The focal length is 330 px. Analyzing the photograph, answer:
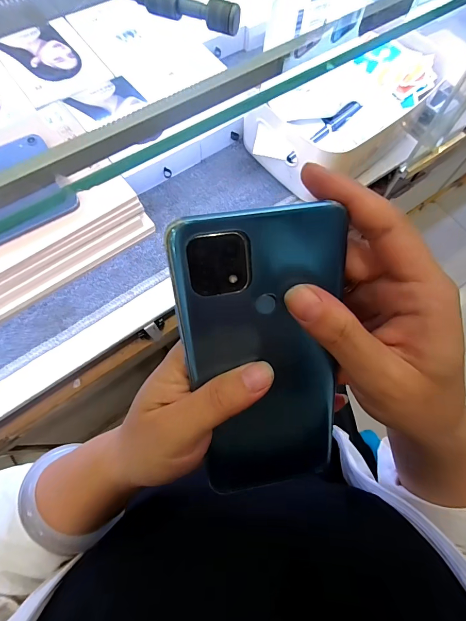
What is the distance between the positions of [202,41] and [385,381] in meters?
0.680

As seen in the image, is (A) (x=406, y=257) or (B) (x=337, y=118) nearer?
(A) (x=406, y=257)

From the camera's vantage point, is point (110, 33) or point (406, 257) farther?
point (110, 33)

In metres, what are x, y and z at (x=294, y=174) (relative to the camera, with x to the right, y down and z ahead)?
(0.095, -0.207, 0.498)

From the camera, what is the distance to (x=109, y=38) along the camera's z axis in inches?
22.27

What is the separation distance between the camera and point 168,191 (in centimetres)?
52.3

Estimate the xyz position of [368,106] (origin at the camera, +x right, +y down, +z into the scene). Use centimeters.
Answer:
(19.8, -29.8, 47.5)

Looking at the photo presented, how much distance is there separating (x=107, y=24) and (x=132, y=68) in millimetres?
110

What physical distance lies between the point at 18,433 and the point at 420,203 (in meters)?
1.407

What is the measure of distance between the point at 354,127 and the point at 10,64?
1.804 ft

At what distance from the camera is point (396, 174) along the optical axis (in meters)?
0.595

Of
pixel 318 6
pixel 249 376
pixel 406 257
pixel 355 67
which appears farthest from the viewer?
pixel 355 67

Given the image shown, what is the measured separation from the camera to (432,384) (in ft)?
0.444

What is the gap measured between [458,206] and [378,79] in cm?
115.0

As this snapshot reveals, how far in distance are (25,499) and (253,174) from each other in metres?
0.511

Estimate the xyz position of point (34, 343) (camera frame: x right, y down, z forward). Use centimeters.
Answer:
(-25.8, 4.4, 43.3)

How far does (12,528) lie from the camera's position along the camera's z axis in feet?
0.683

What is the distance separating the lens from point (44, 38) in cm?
56.2

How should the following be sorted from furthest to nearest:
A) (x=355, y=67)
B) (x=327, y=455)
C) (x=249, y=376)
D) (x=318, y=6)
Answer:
(x=355, y=67) > (x=318, y=6) > (x=327, y=455) > (x=249, y=376)

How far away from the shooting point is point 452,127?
56.4 cm

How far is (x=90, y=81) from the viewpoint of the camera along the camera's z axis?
1.755ft

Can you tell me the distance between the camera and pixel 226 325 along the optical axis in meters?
0.165

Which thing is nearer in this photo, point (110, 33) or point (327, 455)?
point (327, 455)
